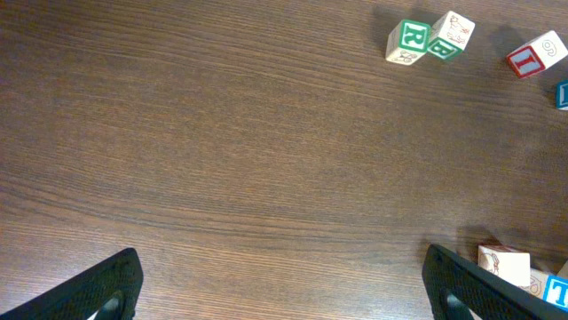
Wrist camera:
required lateral move for the pale block at pixel [506, 261] = Right.
TCP approach offset of the pale block at pixel [506, 261] = 5.1 inches.
